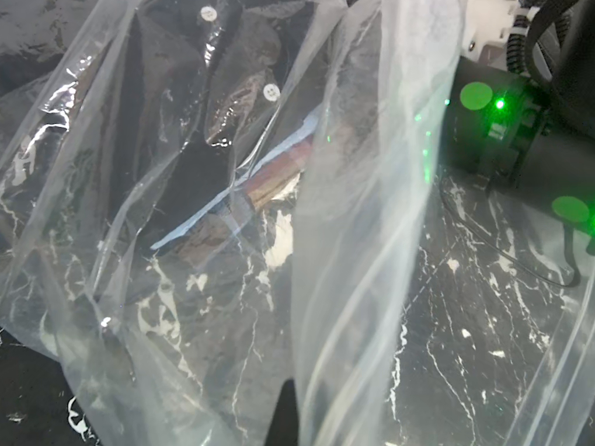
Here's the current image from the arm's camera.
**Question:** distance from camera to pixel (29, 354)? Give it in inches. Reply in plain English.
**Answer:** The camera is 9.5 inches from pixel (29, 354).

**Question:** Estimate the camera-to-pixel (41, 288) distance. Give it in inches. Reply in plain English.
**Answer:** I'd estimate 9.9 inches.

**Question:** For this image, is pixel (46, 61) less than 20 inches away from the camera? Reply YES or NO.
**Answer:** YES.

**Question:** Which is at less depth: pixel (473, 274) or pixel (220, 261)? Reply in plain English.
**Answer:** Looks like pixel (220, 261).

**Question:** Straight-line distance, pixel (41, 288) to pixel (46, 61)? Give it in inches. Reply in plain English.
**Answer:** It's about 6.3 inches.

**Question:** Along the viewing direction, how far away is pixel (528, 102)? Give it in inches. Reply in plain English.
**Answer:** Somewhere near 7.1 inches.

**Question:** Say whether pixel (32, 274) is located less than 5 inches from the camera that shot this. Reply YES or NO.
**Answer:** NO.

